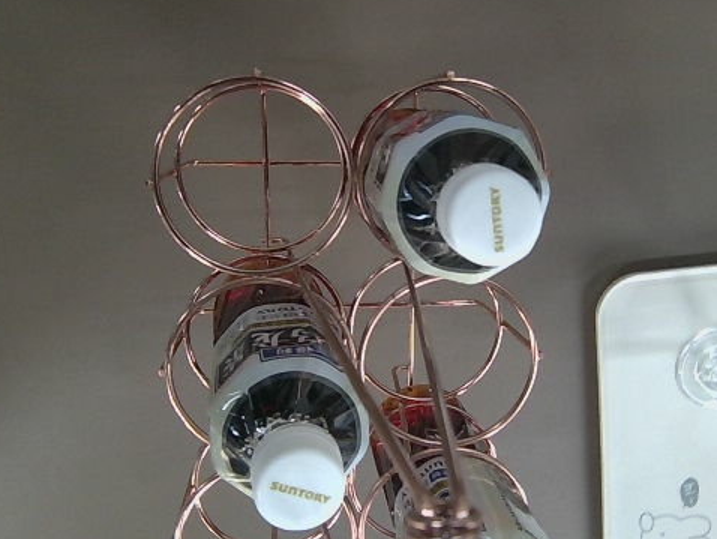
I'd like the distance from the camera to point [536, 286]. It's roughly 53.9 cm from the lens.
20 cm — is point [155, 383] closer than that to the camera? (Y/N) N
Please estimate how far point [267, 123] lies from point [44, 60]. Estimated: 15.9 cm.
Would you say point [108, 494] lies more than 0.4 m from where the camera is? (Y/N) Y
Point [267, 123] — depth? Somewhere near 50.8 cm.
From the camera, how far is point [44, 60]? Its depth is about 49.6 cm.
